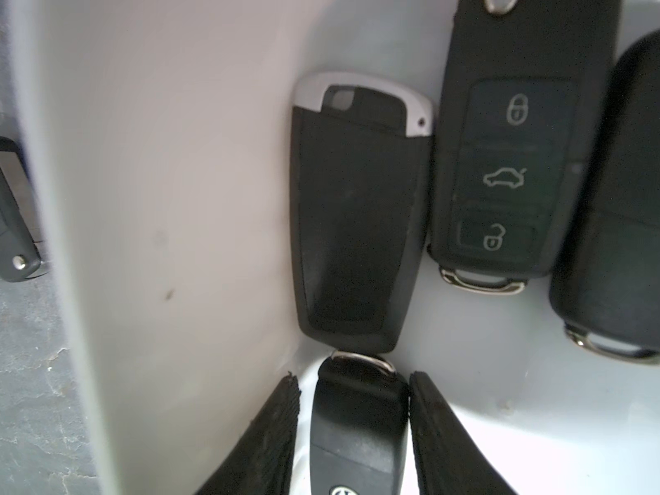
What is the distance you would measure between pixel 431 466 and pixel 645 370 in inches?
2.57

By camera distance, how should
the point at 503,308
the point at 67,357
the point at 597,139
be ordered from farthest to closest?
the point at 67,357 > the point at 503,308 > the point at 597,139

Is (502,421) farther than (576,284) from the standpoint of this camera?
Yes

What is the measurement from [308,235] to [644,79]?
7.8 cm

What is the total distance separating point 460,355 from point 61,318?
0.211 metres

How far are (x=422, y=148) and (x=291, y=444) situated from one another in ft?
0.311

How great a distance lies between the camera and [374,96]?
2.57 inches

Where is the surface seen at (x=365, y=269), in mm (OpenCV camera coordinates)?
(10, 5, 75)

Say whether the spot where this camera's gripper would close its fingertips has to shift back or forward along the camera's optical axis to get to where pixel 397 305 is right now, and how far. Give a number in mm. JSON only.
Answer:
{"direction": "back", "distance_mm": 20}

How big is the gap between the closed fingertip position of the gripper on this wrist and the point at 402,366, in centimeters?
1.9

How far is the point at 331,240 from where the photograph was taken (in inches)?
3.02

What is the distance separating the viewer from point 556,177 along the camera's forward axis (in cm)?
5.5

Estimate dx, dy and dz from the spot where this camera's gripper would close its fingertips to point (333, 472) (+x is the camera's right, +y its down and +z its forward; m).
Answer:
(-0.007, 0.025, 0.000)

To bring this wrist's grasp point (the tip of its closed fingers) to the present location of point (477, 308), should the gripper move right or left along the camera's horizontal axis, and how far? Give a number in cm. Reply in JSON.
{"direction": "right", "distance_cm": 3.8}

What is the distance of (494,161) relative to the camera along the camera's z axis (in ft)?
0.191

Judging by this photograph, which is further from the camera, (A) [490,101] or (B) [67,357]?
(B) [67,357]

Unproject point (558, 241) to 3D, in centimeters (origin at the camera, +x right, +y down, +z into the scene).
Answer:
(5.3, -0.1, 5.9)

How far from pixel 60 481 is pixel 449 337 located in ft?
0.973

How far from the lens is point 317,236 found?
7.8cm

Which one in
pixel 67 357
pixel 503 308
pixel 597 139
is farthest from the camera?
pixel 67 357

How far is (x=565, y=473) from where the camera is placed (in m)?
0.087

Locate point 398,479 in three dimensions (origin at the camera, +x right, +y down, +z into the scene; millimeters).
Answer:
(22, 70, 90)

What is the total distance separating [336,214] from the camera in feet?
0.244

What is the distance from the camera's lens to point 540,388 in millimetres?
83

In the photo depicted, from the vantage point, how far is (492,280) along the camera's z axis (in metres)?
0.071

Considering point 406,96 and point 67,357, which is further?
point 67,357
